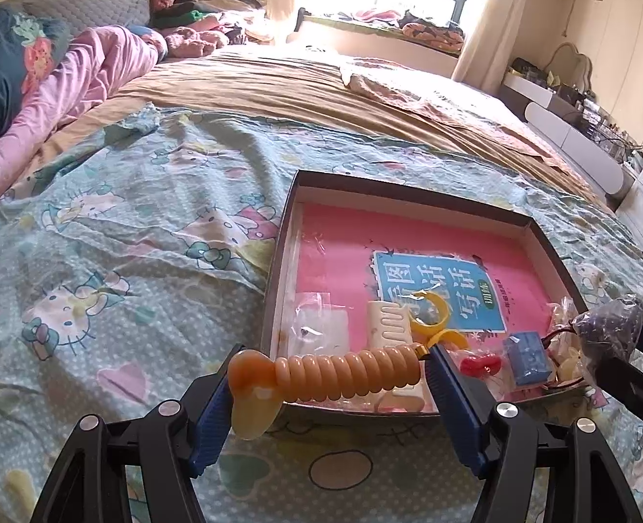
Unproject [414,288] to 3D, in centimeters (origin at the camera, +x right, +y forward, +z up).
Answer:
(7.8, 24.3, -2.2)

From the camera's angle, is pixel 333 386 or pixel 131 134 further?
pixel 131 134

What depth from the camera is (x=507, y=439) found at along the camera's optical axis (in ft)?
0.18

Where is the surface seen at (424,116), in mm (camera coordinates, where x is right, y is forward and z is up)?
(244, 636, 354)

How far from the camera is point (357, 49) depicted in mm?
2167

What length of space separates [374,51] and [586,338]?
280.0 centimetres

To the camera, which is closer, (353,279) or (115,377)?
(115,377)

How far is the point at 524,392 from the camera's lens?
0.598 feet

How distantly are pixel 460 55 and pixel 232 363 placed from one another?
2907 mm

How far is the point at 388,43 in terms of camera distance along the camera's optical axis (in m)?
2.10

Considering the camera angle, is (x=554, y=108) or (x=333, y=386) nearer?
(x=333, y=386)

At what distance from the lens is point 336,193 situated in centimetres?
30.3

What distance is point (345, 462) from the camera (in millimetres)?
141

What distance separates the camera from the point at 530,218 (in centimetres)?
31.3

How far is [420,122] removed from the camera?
1.923 ft

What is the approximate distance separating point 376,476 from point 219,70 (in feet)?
3.56

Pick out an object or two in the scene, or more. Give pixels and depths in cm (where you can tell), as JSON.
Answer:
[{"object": "red clip", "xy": [481, 367], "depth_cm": 16.7}, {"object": "shallow tray", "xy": [289, 209], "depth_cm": 25.3}, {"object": "orange coiled hair tie", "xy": [347, 372]}, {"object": "white comb", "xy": [388, 328], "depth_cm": 17.1}, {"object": "cartoon-cat bedsheet", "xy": [119, 258], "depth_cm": 22.7}, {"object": "small blue box", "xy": [527, 360], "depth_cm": 17.5}]

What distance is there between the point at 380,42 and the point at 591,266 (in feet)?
8.70
